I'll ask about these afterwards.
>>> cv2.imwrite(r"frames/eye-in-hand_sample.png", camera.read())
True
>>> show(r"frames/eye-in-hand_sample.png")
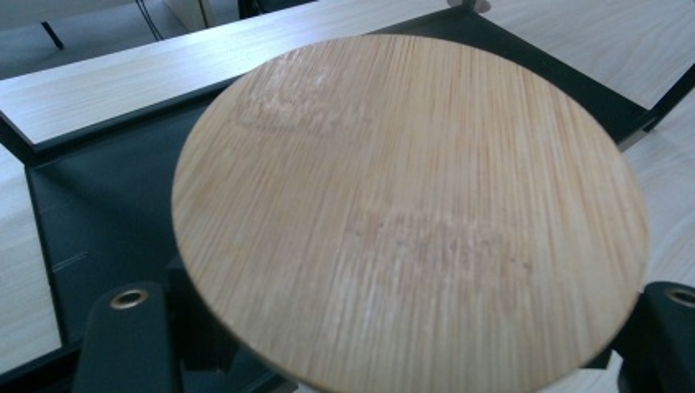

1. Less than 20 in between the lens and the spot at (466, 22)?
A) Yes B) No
A)
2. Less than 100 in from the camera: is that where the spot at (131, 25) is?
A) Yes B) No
A)
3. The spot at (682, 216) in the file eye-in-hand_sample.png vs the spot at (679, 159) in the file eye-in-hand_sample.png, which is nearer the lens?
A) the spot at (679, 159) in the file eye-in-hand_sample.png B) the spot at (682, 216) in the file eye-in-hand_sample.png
B)
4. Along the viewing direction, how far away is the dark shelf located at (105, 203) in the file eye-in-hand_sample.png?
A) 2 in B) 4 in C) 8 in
C)
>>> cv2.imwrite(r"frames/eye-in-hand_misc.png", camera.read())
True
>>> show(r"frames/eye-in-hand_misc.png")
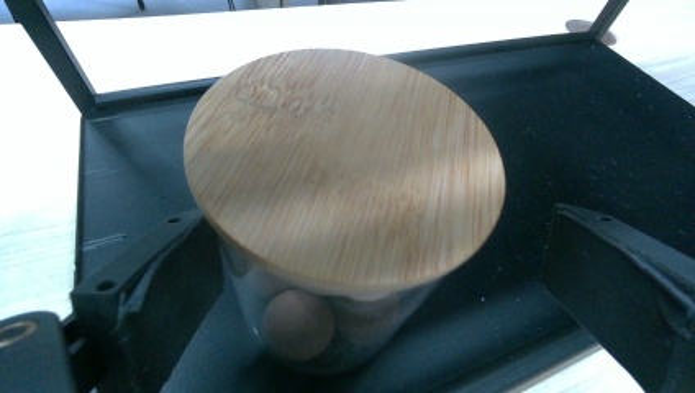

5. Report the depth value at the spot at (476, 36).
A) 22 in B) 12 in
B)
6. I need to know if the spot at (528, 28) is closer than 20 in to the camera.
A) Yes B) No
A)
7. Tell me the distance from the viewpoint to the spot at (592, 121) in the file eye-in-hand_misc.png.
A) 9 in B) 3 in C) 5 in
A)
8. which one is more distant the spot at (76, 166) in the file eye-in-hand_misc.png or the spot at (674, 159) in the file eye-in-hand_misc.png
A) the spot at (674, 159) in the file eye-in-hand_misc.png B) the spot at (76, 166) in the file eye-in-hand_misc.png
A)
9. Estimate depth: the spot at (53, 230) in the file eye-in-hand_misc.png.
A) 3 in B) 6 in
B)
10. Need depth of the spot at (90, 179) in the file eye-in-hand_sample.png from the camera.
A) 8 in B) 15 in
A)
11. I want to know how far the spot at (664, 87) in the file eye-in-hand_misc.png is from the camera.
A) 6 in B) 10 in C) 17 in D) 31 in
B)
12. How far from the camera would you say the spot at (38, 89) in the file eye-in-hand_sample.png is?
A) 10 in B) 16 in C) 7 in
A)
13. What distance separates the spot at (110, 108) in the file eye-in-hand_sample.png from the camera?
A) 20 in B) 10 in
B)
